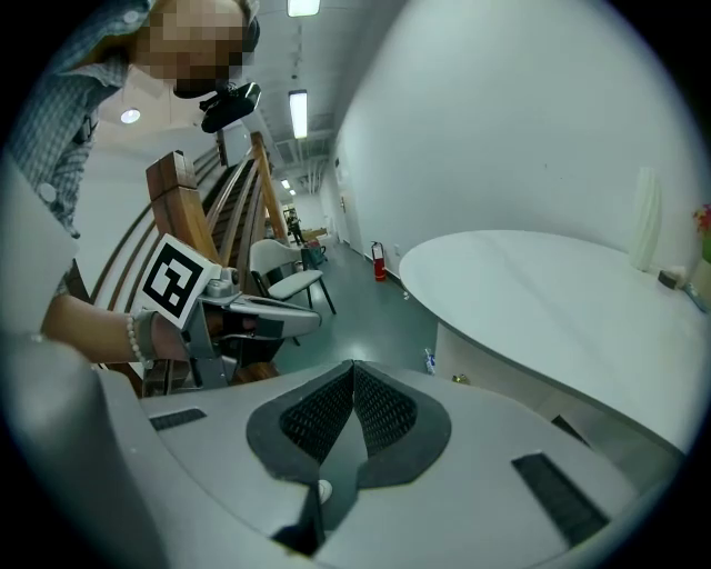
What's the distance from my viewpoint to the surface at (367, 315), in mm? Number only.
1511
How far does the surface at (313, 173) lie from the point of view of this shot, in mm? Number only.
4136
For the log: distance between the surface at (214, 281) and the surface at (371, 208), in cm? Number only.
207.6
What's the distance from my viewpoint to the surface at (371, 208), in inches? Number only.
77.8
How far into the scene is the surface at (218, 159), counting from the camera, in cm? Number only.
318.2
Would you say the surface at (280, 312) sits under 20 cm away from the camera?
Yes.
